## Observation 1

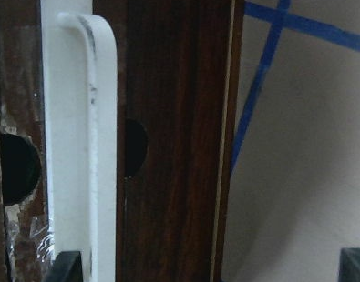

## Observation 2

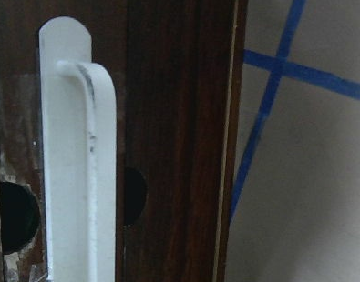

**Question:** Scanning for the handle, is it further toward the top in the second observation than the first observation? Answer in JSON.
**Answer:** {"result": "no"}

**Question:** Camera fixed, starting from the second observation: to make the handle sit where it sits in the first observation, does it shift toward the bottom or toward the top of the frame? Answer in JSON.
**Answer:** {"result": "toward the top"}

